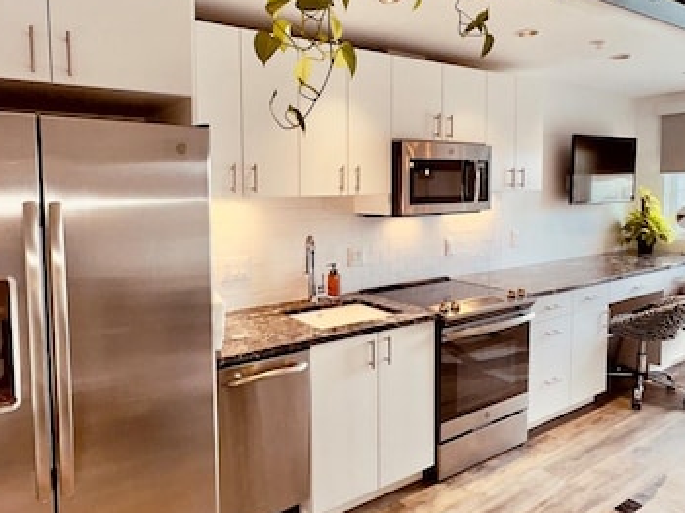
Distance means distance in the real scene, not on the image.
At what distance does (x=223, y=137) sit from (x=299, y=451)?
1.45 meters

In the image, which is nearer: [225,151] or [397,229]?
[225,151]

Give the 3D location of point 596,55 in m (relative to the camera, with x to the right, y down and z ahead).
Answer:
(1.58, -1.30, 3.38)

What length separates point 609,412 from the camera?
156 inches

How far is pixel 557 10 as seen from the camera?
247 cm

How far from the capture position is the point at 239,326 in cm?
245

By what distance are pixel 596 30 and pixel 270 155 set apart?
189cm

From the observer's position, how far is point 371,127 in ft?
9.00

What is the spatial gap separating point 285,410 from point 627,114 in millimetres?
4495

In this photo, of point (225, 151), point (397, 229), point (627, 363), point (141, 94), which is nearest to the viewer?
point (141, 94)

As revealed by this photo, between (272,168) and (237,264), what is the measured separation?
60cm

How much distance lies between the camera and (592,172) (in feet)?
15.0

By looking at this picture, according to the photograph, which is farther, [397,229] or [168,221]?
[397,229]

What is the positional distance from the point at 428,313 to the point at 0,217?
2.04m

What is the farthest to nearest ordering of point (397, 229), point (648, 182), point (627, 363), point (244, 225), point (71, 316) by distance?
point (648, 182), point (627, 363), point (397, 229), point (244, 225), point (71, 316)

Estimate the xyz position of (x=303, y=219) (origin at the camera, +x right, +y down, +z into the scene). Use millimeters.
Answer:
(-249, -223, 2917)

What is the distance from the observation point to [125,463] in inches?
63.3

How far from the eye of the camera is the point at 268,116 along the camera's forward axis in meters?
2.33

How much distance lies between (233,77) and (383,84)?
0.92m

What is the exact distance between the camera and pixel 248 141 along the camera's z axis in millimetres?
2285

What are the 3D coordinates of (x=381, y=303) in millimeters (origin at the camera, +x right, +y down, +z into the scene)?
(192, 254, 2938)

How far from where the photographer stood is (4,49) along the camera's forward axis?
4.61 ft

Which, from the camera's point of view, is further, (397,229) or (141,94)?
(397,229)
